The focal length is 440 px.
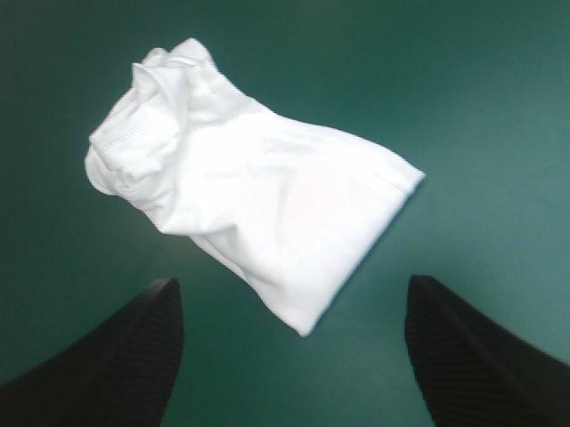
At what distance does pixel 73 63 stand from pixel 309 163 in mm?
271

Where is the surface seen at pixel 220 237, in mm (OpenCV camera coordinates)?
(-47, 32, 321)

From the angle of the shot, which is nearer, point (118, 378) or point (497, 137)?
point (118, 378)

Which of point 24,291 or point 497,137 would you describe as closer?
point 497,137

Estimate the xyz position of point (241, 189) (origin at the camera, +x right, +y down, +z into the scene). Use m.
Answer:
(-0.031, -0.002, 0.322)

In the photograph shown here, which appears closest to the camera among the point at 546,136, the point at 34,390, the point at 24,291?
the point at 34,390

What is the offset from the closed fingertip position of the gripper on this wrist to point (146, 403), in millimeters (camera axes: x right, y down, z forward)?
(-31, 14, -26)

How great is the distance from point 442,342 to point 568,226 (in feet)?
0.76

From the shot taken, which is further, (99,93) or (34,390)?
(99,93)

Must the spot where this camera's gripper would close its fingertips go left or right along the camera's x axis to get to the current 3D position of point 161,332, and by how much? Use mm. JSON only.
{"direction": "left", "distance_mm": 30}

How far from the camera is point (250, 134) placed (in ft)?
1.08

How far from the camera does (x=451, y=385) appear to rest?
0.09 meters

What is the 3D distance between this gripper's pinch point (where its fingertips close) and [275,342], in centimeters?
21.4

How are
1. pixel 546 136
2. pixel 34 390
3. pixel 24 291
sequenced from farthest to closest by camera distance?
pixel 24 291
pixel 546 136
pixel 34 390

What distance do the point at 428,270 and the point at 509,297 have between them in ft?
0.17

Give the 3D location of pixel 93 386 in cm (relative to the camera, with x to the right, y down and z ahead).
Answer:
(-3.1, 3.2, 7.2)

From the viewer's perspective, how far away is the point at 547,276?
27.6 centimetres

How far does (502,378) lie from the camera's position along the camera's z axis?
72 mm

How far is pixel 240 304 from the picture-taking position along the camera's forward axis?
334mm

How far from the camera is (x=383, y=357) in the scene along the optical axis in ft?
0.97

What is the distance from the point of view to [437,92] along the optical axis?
0.32 m

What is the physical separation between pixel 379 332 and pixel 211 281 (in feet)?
0.43

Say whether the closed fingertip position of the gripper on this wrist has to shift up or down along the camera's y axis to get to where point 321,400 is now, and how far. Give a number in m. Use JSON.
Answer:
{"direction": "down", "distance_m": 0.111}

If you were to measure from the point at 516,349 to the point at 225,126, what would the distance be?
0.914 feet

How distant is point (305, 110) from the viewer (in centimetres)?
34.3

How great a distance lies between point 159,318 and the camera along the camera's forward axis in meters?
0.10

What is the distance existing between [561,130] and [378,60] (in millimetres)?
132
